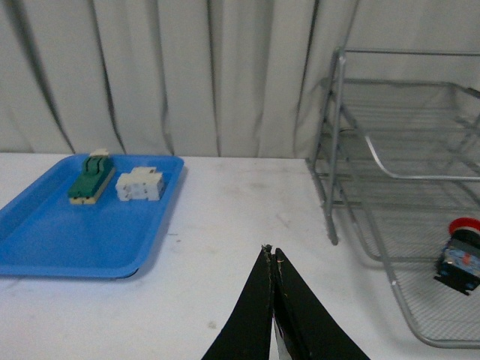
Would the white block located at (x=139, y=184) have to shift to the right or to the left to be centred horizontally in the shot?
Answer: Right
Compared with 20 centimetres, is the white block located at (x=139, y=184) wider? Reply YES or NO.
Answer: NO
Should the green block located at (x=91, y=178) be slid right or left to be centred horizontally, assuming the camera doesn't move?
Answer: Right
